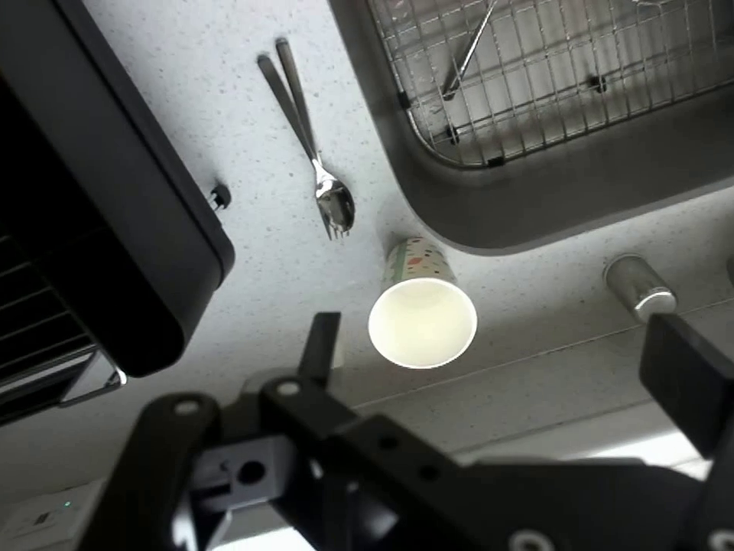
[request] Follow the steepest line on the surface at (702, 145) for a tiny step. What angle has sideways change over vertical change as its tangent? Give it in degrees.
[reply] Roughly 0 degrees
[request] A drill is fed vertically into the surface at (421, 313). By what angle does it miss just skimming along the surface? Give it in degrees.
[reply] Roughly 85 degrees
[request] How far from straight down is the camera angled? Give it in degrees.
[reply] Roughly 28 degrees
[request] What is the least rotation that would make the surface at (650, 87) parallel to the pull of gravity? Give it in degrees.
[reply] Roughly 85 degrees
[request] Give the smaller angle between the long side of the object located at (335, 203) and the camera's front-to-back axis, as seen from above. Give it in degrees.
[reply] Roughly 26 degrees
